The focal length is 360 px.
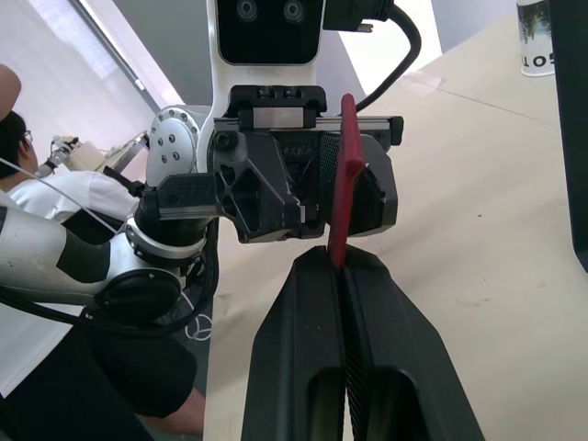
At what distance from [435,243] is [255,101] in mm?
228

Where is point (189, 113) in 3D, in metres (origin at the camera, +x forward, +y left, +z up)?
(0.230, 0.067, 0.069)

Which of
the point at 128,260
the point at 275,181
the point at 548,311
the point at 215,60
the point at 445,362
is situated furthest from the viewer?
the point at 128,260

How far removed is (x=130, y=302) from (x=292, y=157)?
0.21 metres

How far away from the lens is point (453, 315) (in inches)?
10.05

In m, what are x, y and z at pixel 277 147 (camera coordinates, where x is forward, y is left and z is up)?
(0.128, 0.007, 0.026)

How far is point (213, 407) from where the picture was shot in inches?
11.74

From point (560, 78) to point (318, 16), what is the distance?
0.363 feet

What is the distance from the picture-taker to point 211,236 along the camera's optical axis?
0.31m

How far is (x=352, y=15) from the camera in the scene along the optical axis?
0.15 metres

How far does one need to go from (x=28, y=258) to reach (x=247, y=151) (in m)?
0.22

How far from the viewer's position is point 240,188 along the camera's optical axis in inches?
4.93

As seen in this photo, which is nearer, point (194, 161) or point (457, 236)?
point (194, 161)

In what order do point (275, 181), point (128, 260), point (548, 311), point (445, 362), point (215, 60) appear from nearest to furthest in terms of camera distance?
point (445, 362)
point (275, 181)
point (215, 60)
point (548, 311)
point (128, 260)

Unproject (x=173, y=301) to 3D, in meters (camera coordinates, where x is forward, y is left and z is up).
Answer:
(0.304, 0.102, -0.067)

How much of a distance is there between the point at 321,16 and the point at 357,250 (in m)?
0.10

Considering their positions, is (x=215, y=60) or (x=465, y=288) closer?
(x=215, y=60)

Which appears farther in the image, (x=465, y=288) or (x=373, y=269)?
(x=465, y=288)

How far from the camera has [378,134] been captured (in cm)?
16.1

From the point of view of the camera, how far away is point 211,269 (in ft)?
1.05

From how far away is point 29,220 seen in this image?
0.879ft

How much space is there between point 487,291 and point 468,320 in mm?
27

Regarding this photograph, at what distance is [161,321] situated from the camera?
1.052 ft
